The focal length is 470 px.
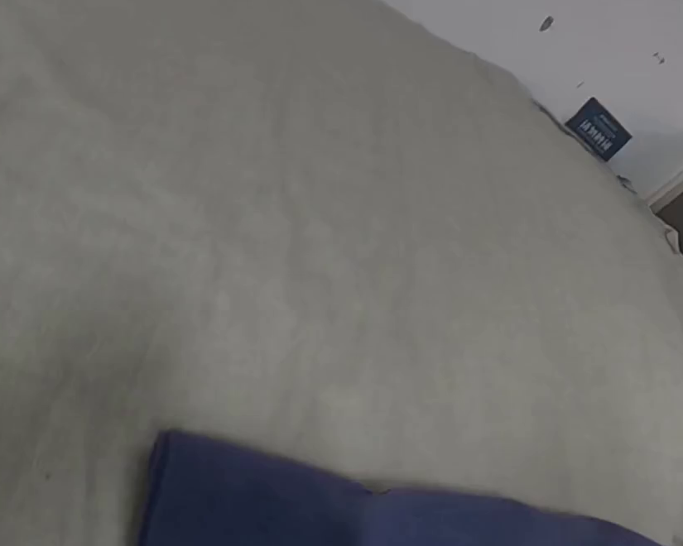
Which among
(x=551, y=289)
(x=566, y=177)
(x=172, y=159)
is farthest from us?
(x=566, y=177)

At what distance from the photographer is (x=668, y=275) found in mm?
801

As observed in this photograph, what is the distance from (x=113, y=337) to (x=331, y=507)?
0.368 ft

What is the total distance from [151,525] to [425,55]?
74.9cm

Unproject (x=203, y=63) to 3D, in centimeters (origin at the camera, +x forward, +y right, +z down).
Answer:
(33.8, -9.8, -16.8)

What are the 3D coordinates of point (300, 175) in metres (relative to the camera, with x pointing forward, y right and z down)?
(0.304, -0.025, -0.064)

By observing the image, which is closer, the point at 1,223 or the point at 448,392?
the point at 1,223

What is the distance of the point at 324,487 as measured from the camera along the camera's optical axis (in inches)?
6.85

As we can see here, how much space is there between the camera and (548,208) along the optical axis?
551 millimetres

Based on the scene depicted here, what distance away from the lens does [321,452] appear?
0.192m

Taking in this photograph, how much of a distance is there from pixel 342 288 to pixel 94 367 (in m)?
0.140

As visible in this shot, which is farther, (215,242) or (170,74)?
(170,74)

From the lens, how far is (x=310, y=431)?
0.642 ft

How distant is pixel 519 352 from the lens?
1.085 ft

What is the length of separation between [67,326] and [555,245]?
0.477 meters

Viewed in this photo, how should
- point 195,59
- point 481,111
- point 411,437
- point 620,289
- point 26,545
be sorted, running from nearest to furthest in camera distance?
point 26,545 → point 411,437 → point 195,59 → point 620,289 → point 481,111

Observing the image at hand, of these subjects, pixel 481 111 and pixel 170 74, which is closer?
pixel 170 74

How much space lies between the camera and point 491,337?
31.9cm

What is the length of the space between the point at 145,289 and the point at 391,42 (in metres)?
0.589

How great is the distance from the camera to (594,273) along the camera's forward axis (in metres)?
0.526

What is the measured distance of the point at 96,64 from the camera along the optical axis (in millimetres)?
279

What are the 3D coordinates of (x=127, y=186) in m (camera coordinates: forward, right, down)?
(0.225, -0.106, -0.049)

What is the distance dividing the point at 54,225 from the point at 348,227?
6.72 inches
